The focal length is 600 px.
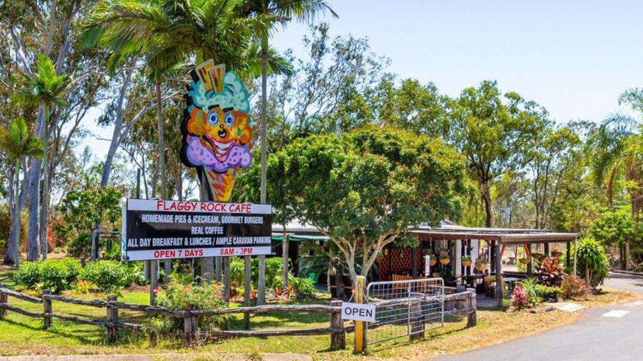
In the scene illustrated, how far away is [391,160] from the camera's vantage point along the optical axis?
17.9 metres

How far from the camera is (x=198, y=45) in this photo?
16764mm

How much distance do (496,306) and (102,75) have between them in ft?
88.2

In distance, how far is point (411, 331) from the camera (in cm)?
1314

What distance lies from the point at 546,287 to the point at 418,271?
845cm

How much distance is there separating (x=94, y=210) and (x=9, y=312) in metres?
13.7

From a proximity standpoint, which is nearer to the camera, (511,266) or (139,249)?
(139,249)

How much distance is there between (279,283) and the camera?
2117 cm

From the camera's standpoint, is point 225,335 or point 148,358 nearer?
point 148,358

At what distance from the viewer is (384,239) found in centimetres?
1902

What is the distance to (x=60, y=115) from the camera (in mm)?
37319

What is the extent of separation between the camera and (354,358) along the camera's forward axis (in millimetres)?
11097

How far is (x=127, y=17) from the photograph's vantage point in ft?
50.8

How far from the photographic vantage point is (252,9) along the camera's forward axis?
696 inches

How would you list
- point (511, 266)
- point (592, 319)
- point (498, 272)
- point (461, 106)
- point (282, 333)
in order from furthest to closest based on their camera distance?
1. point (511, 266)
2. point (461, 106)
3. point (498, 272)
4. point (592, 319)
5. point (282, 333)

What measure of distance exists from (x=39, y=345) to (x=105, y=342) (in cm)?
114

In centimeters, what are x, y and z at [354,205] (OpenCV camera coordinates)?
(92, 69, 1690)

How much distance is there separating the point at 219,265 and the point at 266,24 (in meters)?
9.42

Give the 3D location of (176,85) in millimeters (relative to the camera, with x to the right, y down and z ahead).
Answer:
(-8593, -5660, 36142)

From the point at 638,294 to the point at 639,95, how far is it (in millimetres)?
16863

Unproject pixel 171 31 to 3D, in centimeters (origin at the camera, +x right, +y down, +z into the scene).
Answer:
(-392, -392, 1588)

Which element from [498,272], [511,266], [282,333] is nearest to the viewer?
[282,333]

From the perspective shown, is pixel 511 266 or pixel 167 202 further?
pixel 511 266
